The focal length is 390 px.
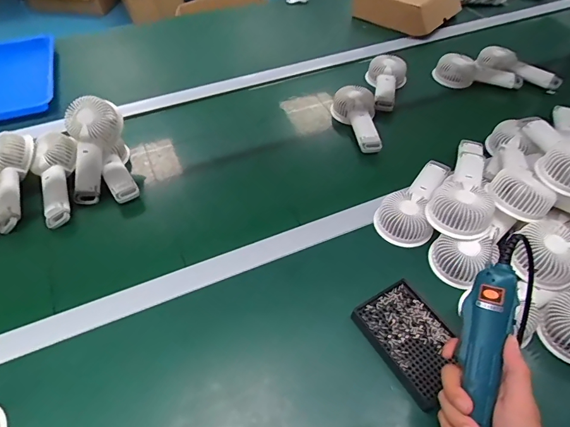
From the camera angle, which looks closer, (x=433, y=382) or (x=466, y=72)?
(x=433, y=382)

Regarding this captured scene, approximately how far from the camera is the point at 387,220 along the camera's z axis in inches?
22.80

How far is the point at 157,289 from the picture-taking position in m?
0.522

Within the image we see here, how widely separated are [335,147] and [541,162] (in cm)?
34.6

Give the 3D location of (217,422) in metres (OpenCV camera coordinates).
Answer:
(-0.076, 0.235, 0.436)

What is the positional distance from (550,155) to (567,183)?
45 mm

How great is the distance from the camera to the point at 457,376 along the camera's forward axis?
388 millimetres

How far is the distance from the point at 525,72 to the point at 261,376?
83.8 centimetres

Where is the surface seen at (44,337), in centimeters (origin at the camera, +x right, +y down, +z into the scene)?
(-29.7, 15.3, 48.0)

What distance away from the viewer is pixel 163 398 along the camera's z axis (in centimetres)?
44.8

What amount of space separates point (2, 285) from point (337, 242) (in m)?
0.509

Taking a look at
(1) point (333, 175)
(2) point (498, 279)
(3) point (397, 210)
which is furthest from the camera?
(1) point (333, 175)

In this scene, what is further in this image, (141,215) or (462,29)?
(462,29)

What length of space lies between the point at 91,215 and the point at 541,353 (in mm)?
666

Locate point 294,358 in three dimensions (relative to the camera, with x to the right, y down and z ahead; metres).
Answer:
(0.011, 0.178, 0.478)

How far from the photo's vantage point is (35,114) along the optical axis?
2.605 feet

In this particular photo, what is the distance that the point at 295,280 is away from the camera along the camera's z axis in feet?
1.772

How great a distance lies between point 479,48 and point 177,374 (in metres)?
1.154

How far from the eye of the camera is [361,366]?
0.475 m

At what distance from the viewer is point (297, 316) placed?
1.673 feet

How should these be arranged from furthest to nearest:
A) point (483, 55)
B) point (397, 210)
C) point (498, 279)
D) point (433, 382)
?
point (483, 55), point (397, 210), point (433, 382), point (498, 279)

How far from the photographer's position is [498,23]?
1.072m

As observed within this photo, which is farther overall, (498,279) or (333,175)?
(333,175)
